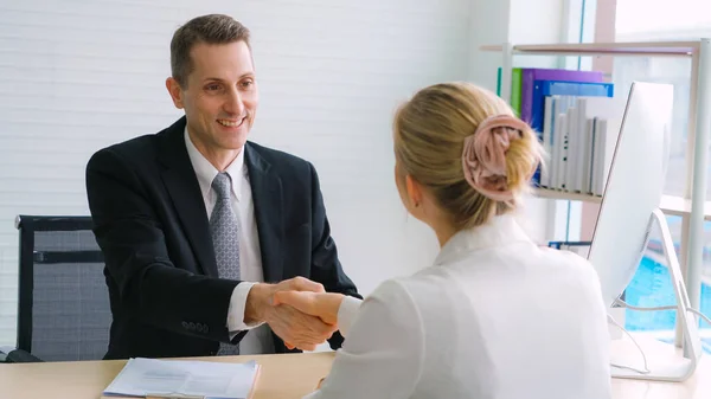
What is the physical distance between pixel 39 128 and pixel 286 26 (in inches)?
42.4

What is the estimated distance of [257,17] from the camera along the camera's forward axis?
12.6ft

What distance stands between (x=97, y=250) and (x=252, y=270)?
0.50m

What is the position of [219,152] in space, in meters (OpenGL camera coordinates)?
(-0.35, 0.12, -2.41)

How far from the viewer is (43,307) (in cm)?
255

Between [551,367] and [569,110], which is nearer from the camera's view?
[551,367]

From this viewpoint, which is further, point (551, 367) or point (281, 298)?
point (281, 298)

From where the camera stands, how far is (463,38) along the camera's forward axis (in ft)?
13.7

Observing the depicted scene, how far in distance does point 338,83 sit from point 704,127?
1.81 meters

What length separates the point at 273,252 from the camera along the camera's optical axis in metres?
2.37

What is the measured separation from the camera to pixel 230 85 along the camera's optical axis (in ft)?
7.89

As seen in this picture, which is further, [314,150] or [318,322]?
[314,150]

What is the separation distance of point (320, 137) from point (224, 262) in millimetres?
1734

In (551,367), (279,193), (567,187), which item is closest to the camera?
(551,367)

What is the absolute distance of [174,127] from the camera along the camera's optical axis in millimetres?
2438

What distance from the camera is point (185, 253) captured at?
89.6 inches

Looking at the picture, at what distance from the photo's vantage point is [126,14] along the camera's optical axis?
145 inches

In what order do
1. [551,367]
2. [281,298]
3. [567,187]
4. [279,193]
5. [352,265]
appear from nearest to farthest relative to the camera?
[551,367] < [281,298] < [279,193] < [567,187] < [352,265]

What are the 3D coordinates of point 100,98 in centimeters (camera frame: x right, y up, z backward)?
(-101, 40, -369)

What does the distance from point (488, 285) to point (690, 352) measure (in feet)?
3.68

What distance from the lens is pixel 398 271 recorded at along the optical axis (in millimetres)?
4207

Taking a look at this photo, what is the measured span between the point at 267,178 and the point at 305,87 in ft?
5.09

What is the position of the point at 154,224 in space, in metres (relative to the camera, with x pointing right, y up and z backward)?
(-0.49, -0.06, -2.26)
